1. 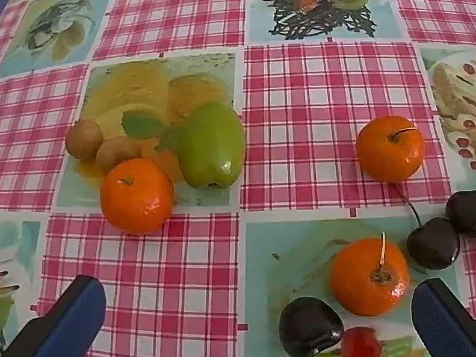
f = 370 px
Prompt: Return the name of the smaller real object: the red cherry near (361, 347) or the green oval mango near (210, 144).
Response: red cherry

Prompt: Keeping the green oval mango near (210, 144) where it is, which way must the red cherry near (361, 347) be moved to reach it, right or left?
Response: left

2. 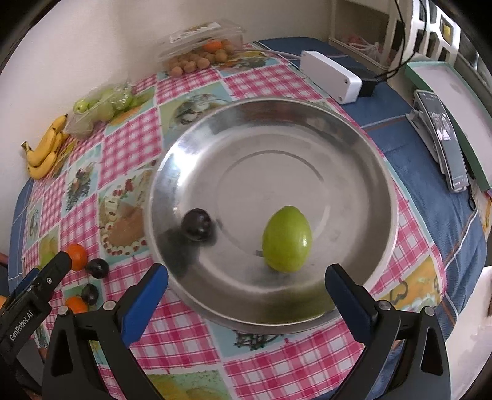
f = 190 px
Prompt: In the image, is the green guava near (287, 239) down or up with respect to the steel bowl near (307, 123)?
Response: down

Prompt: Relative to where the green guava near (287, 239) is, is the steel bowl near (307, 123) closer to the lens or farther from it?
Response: farther

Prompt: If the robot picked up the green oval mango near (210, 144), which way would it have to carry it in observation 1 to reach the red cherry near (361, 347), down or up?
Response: down

